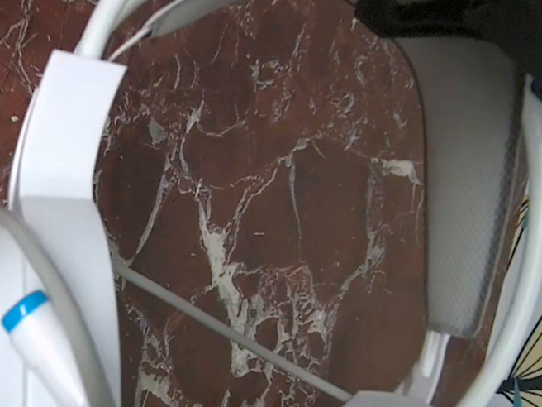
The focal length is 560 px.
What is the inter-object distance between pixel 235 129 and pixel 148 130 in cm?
5.9

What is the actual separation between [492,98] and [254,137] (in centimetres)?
17.3

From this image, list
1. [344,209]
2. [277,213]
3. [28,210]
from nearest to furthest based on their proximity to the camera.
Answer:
[28,210]
[277,213]
[344,209]

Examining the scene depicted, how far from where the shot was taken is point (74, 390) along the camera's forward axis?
0.338 feet

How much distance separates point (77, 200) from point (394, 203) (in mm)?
338

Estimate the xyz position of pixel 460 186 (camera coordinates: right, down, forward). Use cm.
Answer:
(5.9, -0.4, 20.6)

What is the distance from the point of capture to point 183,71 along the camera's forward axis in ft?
1.034

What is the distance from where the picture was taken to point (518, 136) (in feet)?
0.649

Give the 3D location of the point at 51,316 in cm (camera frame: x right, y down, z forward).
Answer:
(-4.4, 2.1, 10.5)

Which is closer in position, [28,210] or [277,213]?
[28,210]

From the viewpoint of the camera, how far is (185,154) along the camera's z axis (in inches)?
12.63

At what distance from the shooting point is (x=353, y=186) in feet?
1.353

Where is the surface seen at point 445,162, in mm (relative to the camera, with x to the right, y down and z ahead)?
(55, -12, 209)

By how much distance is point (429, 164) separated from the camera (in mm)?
215

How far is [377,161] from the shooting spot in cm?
42.5

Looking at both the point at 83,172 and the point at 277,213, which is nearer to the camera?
the point at 83,172

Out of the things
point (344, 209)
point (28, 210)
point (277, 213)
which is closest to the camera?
point (28, 210)

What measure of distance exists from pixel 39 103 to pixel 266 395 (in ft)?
0.954

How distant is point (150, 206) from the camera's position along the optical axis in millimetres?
308

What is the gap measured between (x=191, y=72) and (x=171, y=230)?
3.31 inches

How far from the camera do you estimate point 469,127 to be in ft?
0.668

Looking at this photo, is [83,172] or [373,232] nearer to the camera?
[83,172]

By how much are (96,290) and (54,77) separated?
2.12 inches
